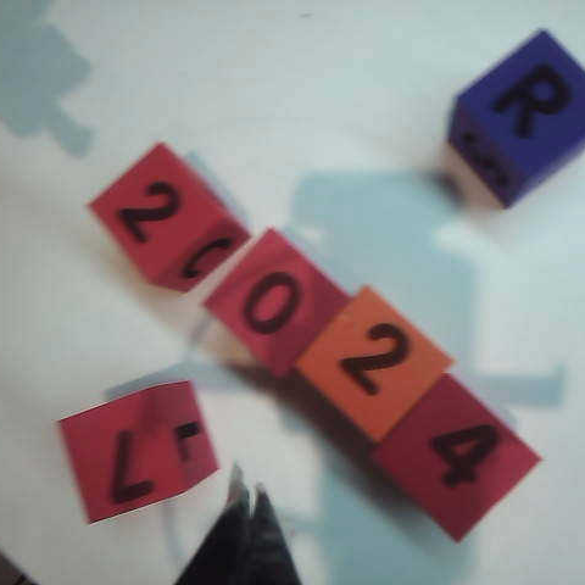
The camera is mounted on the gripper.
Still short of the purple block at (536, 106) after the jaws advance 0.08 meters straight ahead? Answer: yes
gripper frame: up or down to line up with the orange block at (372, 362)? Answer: down
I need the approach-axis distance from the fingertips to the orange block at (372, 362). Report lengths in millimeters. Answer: 130 millimeters
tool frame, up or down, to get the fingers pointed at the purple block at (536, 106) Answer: up
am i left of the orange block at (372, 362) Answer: yes
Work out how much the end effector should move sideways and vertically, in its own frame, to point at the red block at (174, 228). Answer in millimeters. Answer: left 55 millimeters; down 31 millimeters
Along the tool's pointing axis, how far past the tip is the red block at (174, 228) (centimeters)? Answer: 17.7 centimeters
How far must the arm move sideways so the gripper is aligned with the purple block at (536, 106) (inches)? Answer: right 4.2 inches
